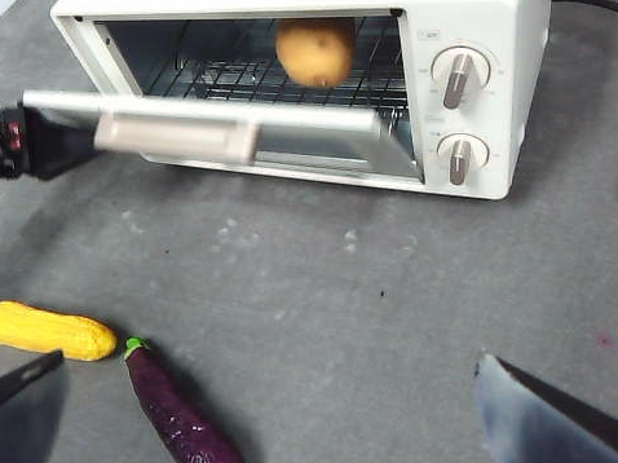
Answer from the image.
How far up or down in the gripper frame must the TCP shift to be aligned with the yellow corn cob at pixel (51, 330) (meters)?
Down: 0.17 m.

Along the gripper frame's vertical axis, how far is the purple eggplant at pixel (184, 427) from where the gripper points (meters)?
Down: 0.19 m.

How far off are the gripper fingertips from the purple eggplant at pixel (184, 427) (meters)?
0.30 m.

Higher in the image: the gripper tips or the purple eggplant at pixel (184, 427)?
The gripper tips.

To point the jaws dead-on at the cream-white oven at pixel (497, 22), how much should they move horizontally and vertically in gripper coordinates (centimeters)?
Right: 13 cm; up: 7 cm.

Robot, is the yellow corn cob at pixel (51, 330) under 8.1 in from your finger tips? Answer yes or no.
No.

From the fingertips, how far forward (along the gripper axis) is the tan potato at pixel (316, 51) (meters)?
0.33 m.

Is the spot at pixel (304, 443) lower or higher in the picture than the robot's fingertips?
Lower.

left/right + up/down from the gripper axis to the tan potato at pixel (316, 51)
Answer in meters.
Right: 0.03 m; up: 0.06 m.

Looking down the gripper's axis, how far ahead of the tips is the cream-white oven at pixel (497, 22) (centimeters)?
25 cm.

